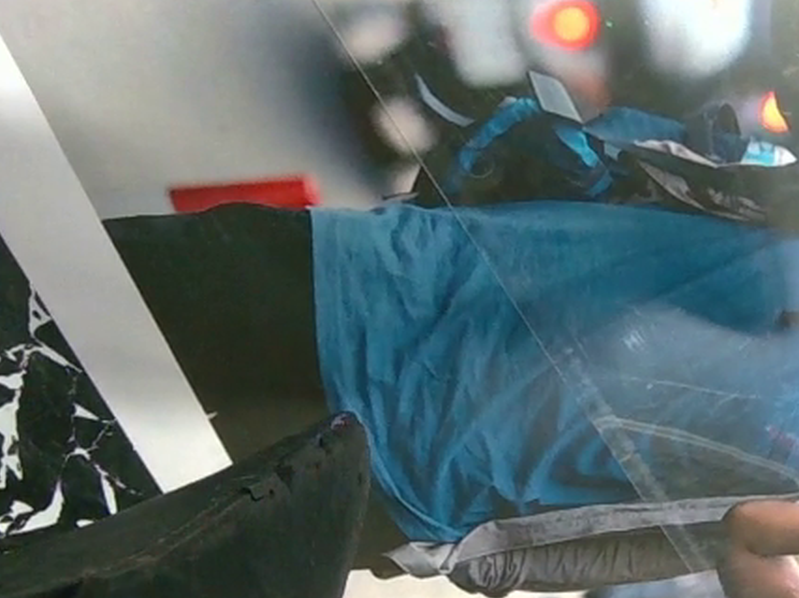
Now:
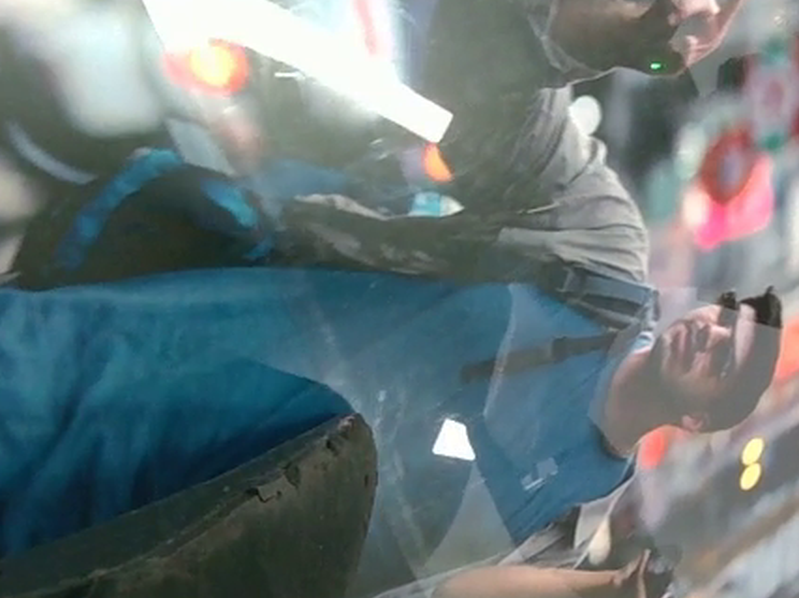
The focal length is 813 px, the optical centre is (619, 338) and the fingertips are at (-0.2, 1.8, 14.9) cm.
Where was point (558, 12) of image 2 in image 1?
out of view
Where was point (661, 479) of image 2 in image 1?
out of view
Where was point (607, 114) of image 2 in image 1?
out of view
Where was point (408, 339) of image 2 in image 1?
[727, 280]
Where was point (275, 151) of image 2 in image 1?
[616, 101]
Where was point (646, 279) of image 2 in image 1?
out of view
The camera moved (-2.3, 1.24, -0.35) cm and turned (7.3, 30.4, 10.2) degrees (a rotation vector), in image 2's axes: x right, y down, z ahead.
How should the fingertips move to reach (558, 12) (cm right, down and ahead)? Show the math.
Match in image 1: out of view, so can't triangulate
Estimated depth ~ 14.9 cm
Right of the camera = (x - centre x) * depth / focal length = (558 - 619) * 14.9 / 813 = -1.1 cm
Down from the camera = (y - centre y) * depth / focal length = (12 - 338) * 14.9 / 813 = -6.0 cm
From the fingertips = (right, down, depth) - fingertips = (-1.1, -6.0, 14.9) - (-0.2, 1.8, 14.9) = (-0.9, -7.8, 0.0) cm
Between the fingers? no
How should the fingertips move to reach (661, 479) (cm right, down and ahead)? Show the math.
Match in image 1: out of view, so can't triangulate
Estimated depth ~ 21.4 cm
Right of the camera = (x - centre x) * depth / focal length = (661 - 619) * 21.4 / 813 = 1.1 cm
Down from the camera = (y - centre y) * depth / focal length = (479 - 338) * 21.4 / 813 = 3.7 cm
From the fingertips = (right, down, depth) - fingertips = (1.1, 3.7, 21.4) - (-0.2, 1.8, 14.9) = (1.3, 1.9, 6.5) cm
Between the fingers? no
